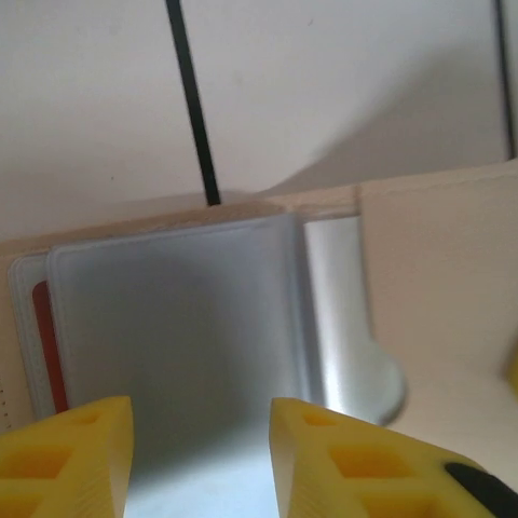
> So is the red credit card at pixel column 43, row 336 left of the fingers, or right of them?
Left, that's it.
